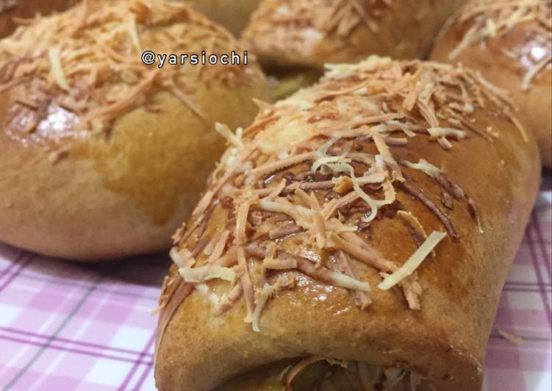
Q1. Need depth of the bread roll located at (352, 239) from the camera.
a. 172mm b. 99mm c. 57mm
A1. a

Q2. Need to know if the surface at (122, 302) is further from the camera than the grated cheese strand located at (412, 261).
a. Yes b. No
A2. a

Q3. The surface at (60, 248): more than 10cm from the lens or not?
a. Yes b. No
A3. a

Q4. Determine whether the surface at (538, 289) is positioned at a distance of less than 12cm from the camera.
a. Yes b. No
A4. b

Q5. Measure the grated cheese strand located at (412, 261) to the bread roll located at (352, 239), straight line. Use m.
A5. 0.012m

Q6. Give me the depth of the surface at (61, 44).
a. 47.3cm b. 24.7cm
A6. b

